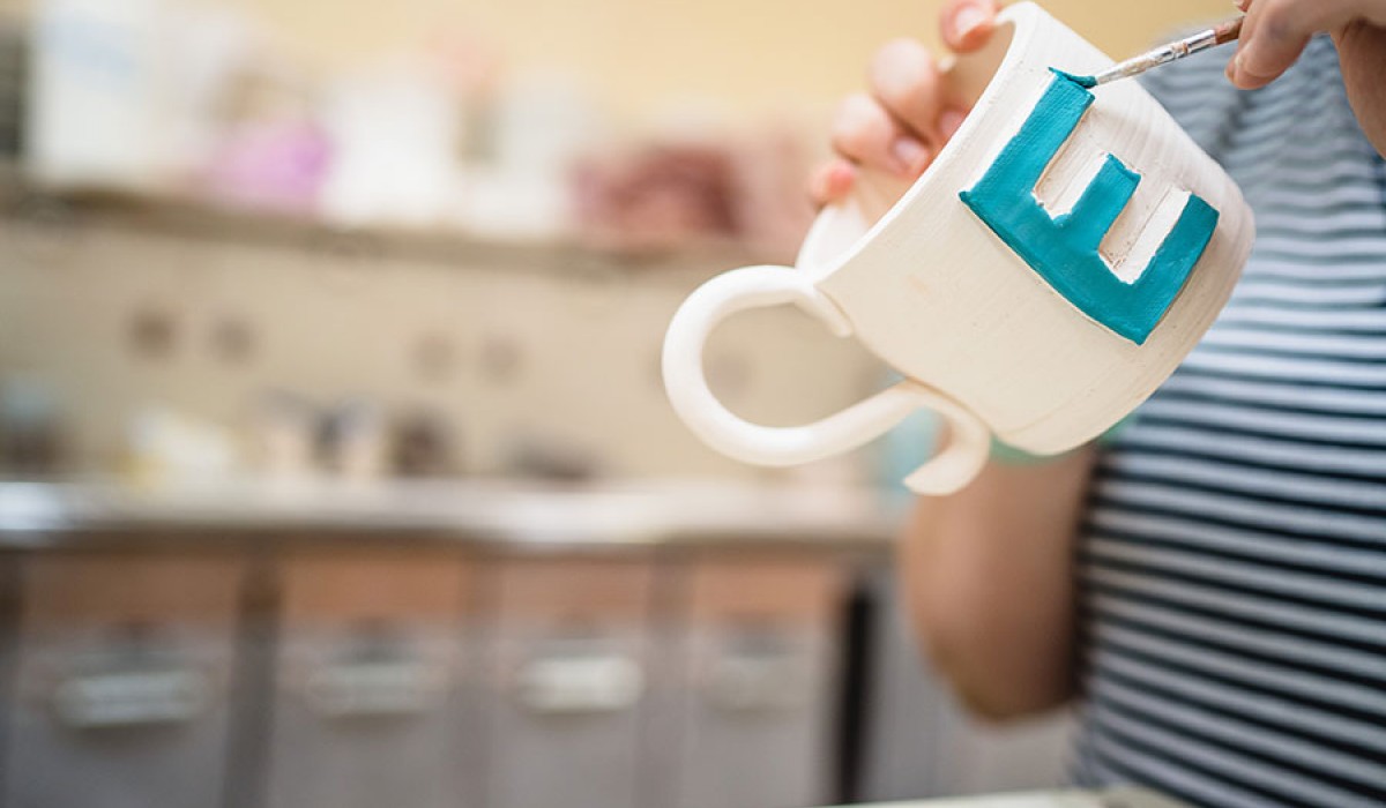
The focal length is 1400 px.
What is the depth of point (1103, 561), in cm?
54.2
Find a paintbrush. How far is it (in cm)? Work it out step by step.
Location: (1165, 53)
Opposite edges: (1080, 83), (1241, 27)
Apparent size = sqrt((1241 - 1080)^2 + (83 - 27)^2) = 170 px
Physical size: about 4.3 cm
Distance from the camera = focal length * physical size / apparent size = 1400 * 4.3 / 170 = 35.4 cm
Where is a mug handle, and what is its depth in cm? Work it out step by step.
Location: (813, 433)
Opposite edges: (670, 324), (980, 469)
Apparent size = sqrt((980 - 670)^2 + (469 - 324)^2) = 342 px
Physical size: about 9.0 cm
Distance from the camera = focal length * physical size / apparent size = 1400 * 9.0 / 342 = 36.8 cm
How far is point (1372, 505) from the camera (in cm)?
43.9
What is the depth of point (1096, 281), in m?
0.346
